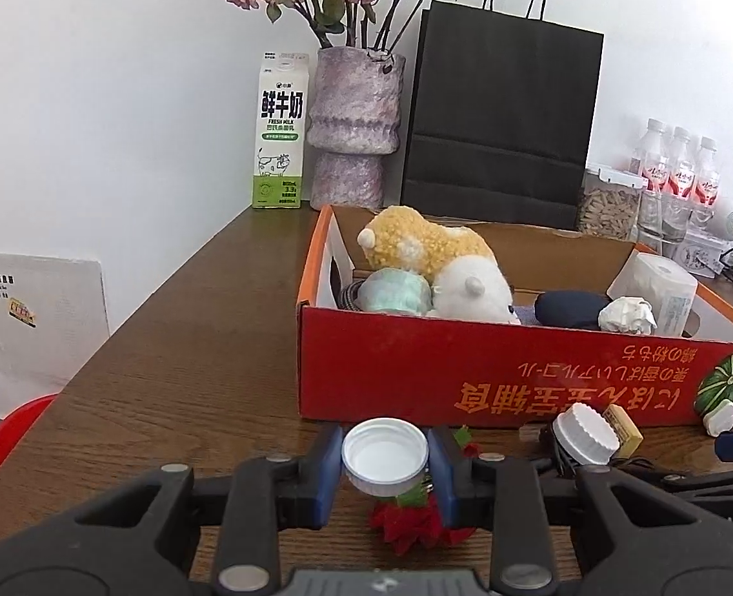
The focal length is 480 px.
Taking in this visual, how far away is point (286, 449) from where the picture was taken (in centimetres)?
24.1

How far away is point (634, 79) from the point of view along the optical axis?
656mm

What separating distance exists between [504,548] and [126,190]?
2.928 feet

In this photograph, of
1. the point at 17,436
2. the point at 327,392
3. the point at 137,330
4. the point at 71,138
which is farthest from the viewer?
the point at 17,436

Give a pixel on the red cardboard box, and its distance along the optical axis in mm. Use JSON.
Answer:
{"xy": [519, 384], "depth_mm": 251}

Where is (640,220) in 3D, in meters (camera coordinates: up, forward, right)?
(0.121, 0.638, 0.411)

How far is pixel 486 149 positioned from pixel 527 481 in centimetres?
60.5

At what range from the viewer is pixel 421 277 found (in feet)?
1.10

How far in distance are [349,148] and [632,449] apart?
0.52m

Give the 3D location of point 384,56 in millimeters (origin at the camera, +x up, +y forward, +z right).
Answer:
(318, 580, 21)

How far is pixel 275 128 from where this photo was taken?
2.118 ft

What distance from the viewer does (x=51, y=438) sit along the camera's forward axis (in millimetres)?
220

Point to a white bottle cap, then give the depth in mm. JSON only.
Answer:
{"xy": [384, 455], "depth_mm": 131}

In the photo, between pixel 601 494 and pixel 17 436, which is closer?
pixel 601 494

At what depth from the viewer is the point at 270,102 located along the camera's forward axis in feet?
2.06

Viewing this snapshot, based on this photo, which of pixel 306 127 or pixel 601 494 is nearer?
pixel 601 494

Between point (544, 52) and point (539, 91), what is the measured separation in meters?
0.06

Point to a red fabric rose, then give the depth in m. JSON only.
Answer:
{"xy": [409, 523], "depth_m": 0.169}

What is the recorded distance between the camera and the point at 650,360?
0.806ft

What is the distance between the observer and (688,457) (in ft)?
0.81
